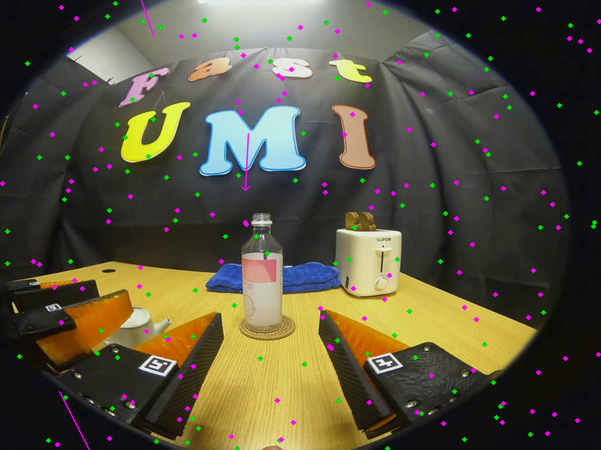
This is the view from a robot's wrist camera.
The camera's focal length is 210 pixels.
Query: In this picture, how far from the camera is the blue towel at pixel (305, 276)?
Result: Seen from the camera, the blue towel at pixel (305, 276) lies at a depth of 475 mm.
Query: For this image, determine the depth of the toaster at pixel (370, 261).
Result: Measured from the camera, the toaster at pixel (370, 261) is 388 mm away.
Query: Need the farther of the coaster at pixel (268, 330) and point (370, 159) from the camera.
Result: Out of the coaster at pixel (268, 330) and point (370, 159), the one further from the camera is point (370, 159).
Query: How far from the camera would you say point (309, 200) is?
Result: Seen from the camera, point (309, 200) lies at a depth of 647 mm.
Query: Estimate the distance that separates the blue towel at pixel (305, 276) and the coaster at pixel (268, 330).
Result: The direct distance between the blue towel at pixel (305, 276) and the coaster at pixel (268, 330) works out to 236 mm.
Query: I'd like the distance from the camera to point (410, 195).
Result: As far as I can tell, point (410, 195) is 638 mm from the camera.
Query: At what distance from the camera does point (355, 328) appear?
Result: The scene depth at point (355, 328) is 114 mm.
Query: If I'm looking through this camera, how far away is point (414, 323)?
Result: Point (414, 323) has a depth from the camera of 252 mm.
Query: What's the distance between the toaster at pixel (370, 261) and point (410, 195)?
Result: From the toaster at pixel (370, 261) to point (410, 195) it is 414 mm.
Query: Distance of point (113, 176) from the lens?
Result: As far as I can tell, point (113, 176) is 564 mm from the camera.
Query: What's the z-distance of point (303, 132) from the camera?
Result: The distance between the camera and point (303, 132) comes out to 647 mm.
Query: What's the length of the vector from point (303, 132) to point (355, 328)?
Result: The vector from point (303, 132) to point (355, 328) has a length of 699 mm.
